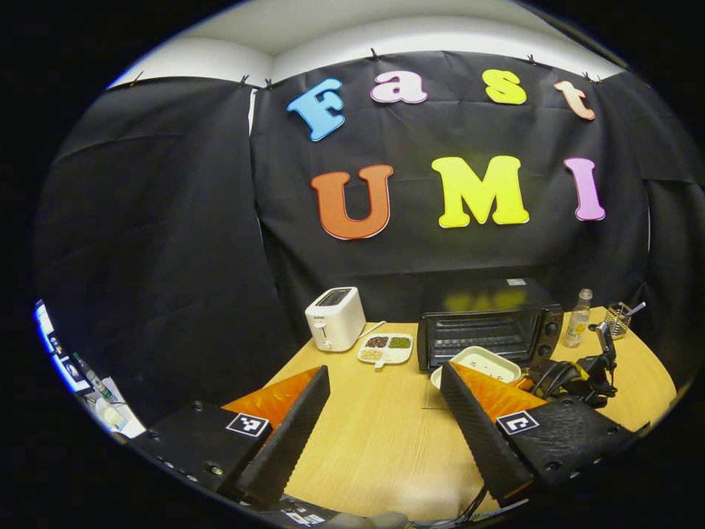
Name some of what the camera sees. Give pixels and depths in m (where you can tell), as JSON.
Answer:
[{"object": "black electric oven", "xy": [485, 333], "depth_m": 0.521}, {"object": "wooden table", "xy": [374, 440], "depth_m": 0.308}, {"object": "wire basket", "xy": [620, 317]}, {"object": "divided dish", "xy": [386, 348], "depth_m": 0.594}, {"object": "clear bottle", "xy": [578, 319]}, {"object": "white toaster", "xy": [335, 319], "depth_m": 0.604}]

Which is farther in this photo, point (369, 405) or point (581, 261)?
point (581, 261)

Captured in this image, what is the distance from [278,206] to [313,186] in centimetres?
14.7

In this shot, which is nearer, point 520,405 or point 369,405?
point 520,405

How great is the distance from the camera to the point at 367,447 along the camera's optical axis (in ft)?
0.961

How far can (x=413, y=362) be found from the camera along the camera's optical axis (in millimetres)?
532

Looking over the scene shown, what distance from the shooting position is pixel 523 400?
0.070 metres

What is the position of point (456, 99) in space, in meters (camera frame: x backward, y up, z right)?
(-0.585, 0.690, 0.340)

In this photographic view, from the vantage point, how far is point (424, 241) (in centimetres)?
74.0

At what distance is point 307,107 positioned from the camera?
72.2 centimetres

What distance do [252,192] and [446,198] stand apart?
27.00 inches

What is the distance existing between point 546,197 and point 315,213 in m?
0.825

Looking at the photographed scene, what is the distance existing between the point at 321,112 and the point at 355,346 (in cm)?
94.9

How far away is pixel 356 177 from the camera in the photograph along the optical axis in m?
0.763

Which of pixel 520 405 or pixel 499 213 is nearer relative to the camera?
pixel 520 405

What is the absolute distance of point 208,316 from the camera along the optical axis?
0.652 m

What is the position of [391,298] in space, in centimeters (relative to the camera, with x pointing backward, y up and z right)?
(-80.8, -13.7, 13.7)

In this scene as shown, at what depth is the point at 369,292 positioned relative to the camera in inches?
32.58
